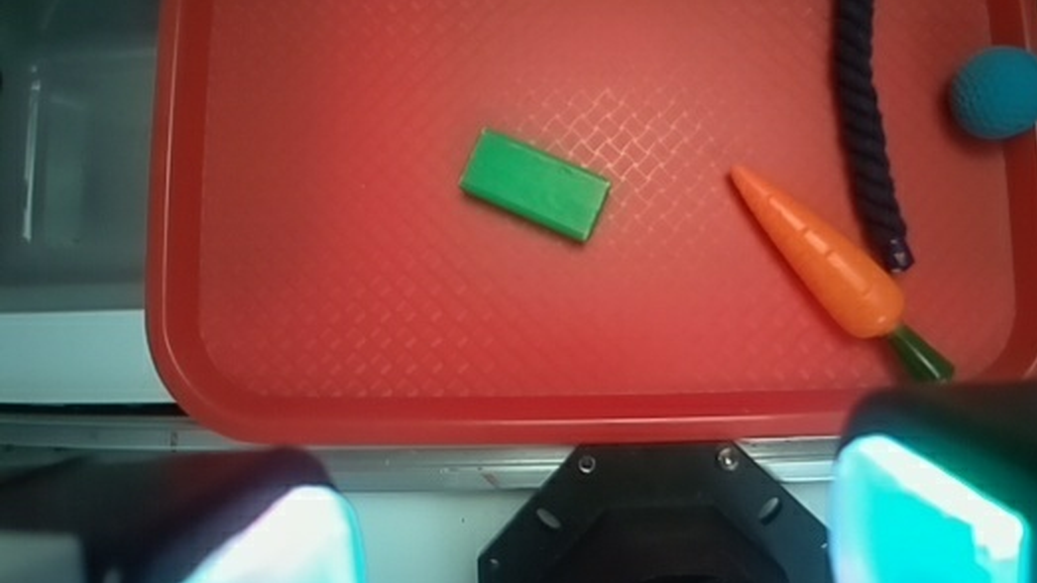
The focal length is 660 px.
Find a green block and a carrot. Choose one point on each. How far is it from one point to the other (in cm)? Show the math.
Green block: at (534, 183), depth ≈ 28.6 cm
Carrot: at (817, 254), depth ≈ 28.5 cm
Gap across the image ≈ 12.8 cm
Depth gap = 28.6 - 28.5 = 0.1 cm
Straight-line distance = √(gap across the image² + depth gap²) = √(12.8² + 0.1²) = 12.8 cm
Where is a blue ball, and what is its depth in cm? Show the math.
Location: (996, 92)
Opposite edges: (1000, 46), (1000, 139)
Span in the image = 139 - 46 = 93 px
Physical span ≈ 4.1 cm
Distance = focal length · physical span / span in the image = 660 · 4.1 / 93 = 29.1 cm
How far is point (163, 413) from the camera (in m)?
0.294
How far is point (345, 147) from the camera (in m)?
0.296
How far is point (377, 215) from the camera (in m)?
0.294
